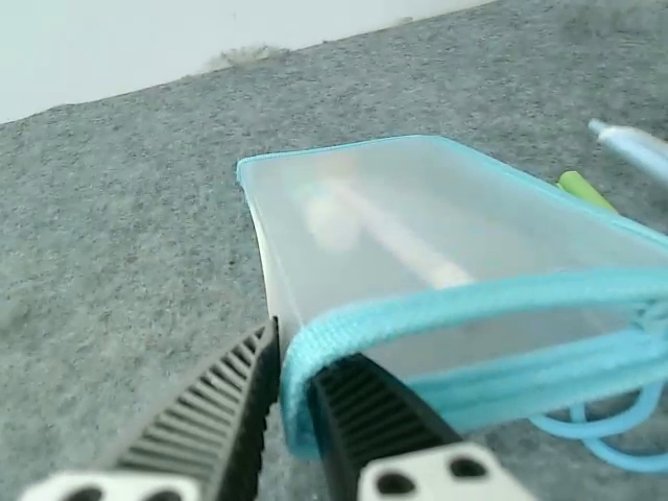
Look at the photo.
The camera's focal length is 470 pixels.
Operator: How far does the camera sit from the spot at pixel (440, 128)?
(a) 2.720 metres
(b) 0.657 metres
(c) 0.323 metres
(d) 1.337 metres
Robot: c
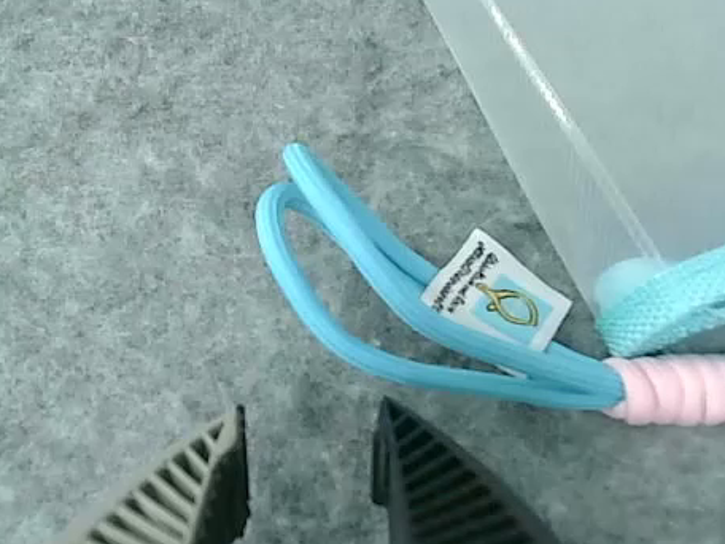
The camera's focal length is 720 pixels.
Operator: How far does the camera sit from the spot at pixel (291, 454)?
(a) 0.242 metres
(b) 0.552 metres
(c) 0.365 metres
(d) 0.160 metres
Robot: d
